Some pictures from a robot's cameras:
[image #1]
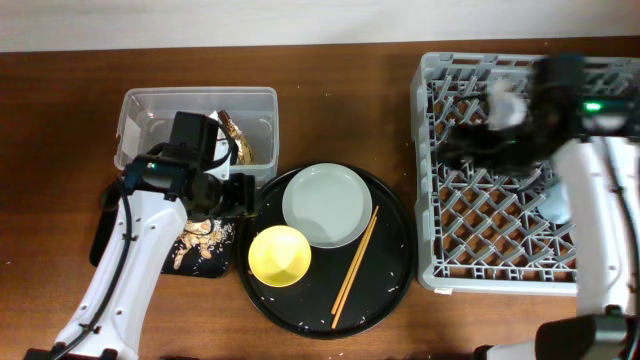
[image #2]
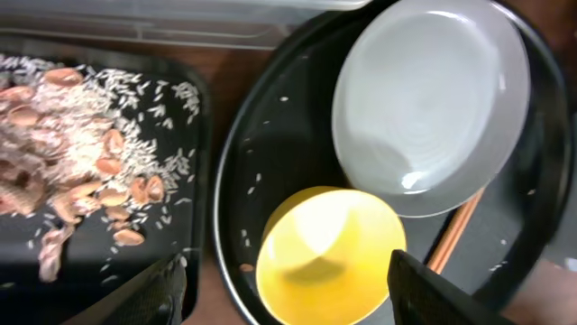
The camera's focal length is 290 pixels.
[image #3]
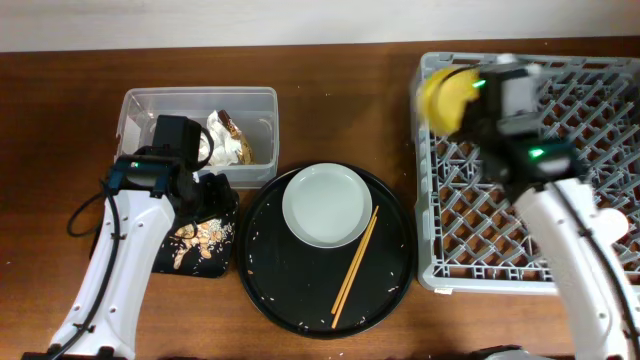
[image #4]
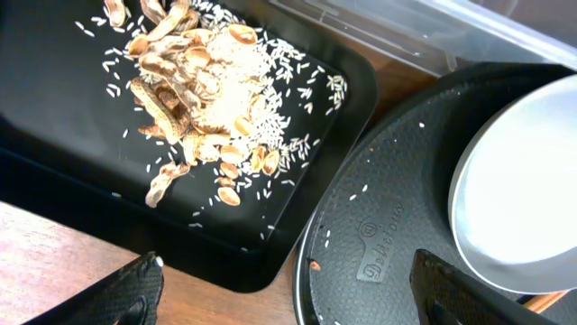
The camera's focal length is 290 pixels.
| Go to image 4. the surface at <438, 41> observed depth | 0.21 metres. |
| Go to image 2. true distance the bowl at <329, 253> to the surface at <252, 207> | 0.08 metres. |
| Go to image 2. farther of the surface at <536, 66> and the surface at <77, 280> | The surface at <536, 66>. |
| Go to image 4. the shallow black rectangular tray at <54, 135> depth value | 0.21 metres. |
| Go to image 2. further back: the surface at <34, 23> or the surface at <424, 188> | The surface at <424, 188>. |
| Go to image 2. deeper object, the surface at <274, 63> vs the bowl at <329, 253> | The bowl at <329, 253>. |
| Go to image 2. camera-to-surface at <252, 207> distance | 0.24 metres. |
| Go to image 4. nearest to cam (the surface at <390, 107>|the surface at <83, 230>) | The surface at <83, 230>. |
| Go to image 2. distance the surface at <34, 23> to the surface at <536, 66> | 0.40 metres. |
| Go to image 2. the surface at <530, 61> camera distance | 0.27 metres. |
